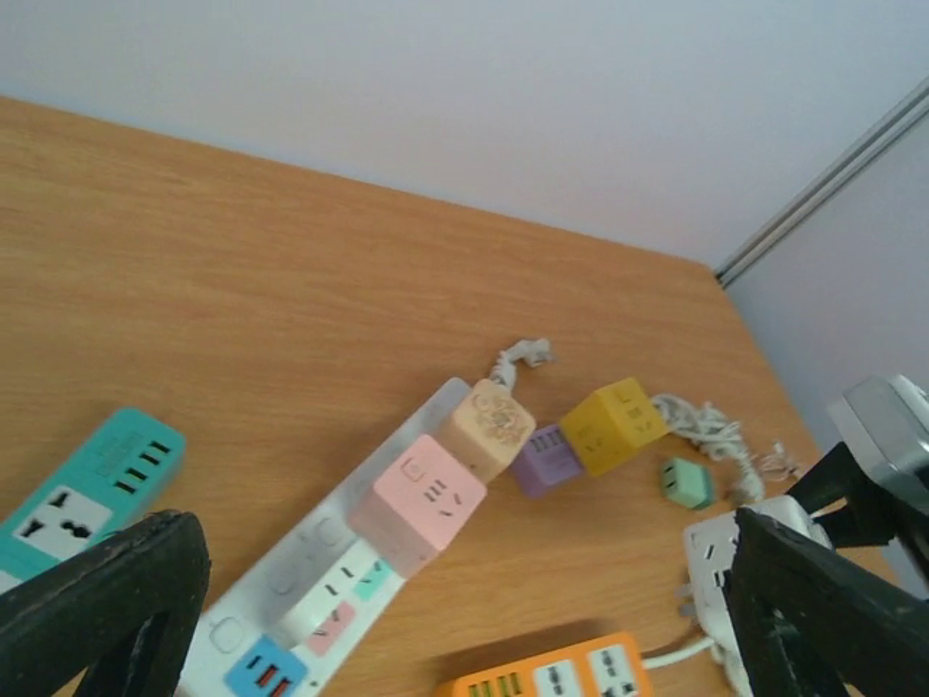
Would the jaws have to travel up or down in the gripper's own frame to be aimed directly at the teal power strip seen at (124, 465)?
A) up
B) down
B
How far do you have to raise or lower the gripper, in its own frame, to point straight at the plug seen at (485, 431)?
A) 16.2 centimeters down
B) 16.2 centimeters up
A
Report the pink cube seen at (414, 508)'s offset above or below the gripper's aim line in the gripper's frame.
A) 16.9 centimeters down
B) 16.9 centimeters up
A
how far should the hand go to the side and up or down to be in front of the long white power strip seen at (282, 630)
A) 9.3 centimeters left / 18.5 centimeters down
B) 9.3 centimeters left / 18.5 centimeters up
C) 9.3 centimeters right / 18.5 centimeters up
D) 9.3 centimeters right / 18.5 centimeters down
A
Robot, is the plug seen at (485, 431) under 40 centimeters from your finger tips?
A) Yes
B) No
A
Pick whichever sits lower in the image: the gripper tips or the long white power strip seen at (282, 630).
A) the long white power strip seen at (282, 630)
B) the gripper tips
A
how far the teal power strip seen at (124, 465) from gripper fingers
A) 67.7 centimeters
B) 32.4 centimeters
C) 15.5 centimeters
B
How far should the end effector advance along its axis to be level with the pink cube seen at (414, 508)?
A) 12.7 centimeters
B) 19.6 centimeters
B
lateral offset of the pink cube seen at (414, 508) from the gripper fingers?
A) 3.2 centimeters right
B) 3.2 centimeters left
B
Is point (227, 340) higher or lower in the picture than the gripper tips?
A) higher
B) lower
A
